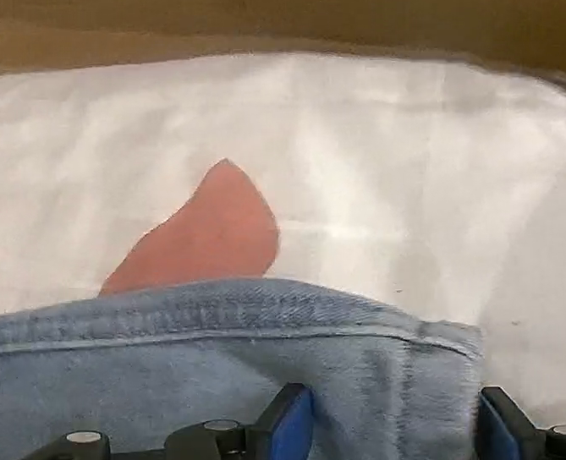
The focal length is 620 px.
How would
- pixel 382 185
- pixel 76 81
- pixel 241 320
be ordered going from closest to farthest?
1. pixel 241 320
2. pixel 382 185
3. pixel 76 81

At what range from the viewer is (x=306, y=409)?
132 mm

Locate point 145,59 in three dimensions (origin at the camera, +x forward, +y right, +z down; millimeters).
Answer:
(260, -60, -71)

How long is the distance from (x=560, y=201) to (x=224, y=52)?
0.145 meters

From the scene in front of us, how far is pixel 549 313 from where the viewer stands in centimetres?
14.2

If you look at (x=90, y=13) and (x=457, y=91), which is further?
(x=90, y=13)

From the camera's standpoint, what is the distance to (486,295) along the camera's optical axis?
5.91 inches

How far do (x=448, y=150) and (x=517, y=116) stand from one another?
0.023 meters

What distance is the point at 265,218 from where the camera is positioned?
0.605 ft

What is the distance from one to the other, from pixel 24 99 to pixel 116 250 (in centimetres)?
10.9

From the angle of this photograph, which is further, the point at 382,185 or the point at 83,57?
the point at 83,57

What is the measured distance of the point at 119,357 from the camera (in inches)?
5.74

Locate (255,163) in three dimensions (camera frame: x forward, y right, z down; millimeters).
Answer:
(196, -9, -20)

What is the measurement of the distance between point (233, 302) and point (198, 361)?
16 mm

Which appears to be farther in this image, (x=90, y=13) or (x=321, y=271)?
(x=90, y=13)

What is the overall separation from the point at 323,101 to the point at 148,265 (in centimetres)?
7.5

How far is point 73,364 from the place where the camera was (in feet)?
0.490

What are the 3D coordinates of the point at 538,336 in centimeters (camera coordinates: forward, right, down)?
(14.0, 5.9, 2.5)

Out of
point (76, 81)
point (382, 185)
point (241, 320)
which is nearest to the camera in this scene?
point (241, 320)

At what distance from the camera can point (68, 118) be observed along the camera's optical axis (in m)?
0.240

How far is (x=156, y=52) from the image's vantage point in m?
0.262

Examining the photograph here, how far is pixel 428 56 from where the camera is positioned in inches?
8.38

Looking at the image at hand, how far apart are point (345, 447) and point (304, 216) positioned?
0.227ft
